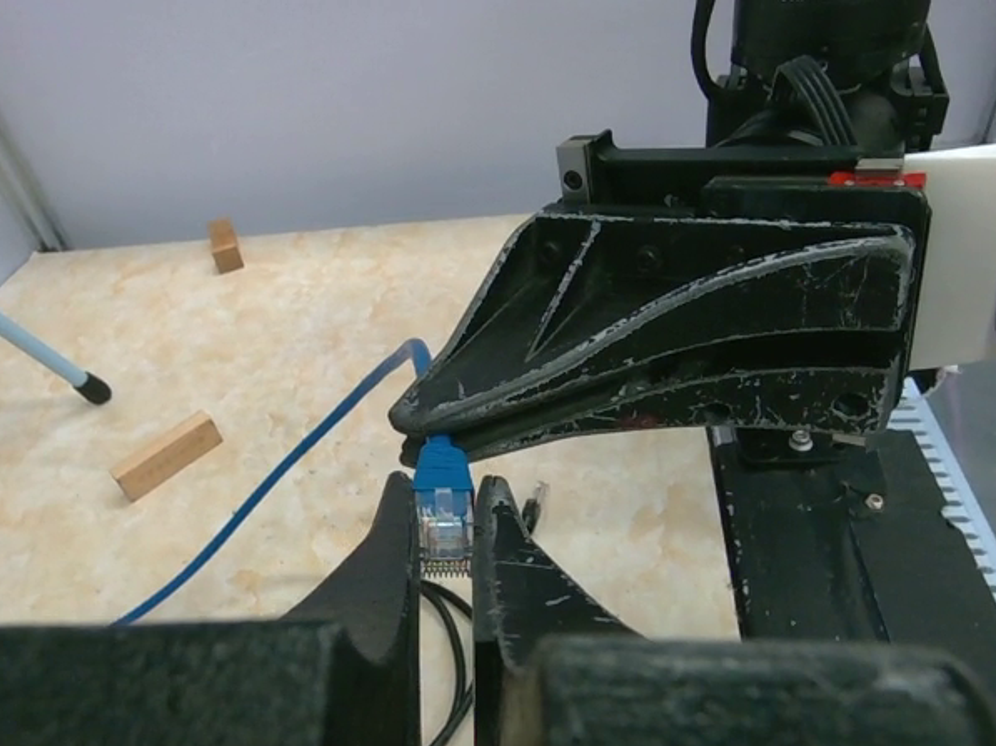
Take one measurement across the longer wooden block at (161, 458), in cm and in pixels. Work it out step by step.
Real size ~ 7.5 cm
Endpoints: (120, 486), (214, 424)
Size in the image = sqrt((214 - 120)**2 + (486 - 424)**2) = 113 px
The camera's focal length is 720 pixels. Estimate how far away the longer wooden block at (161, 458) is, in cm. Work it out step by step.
Distance from the camera = focal length * real size / size in the image = 720 * 7.5 / 113 = 47.8 cm
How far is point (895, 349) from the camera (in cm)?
17.1
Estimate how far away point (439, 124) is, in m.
0.72
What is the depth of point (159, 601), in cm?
42.6
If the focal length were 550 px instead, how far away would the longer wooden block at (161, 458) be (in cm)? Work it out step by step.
Distance from the camera = focal length * real size / size in the image = 550 * 7.5 / 113 = 36.5 cm
